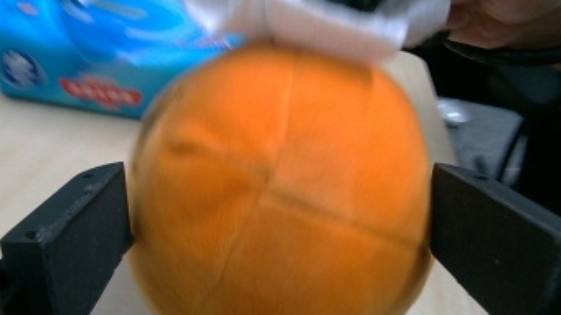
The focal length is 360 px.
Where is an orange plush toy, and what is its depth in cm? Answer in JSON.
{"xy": [279, 258], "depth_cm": 7.4}
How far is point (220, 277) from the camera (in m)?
0.077
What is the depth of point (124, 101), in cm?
26.2
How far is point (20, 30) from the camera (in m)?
0.247
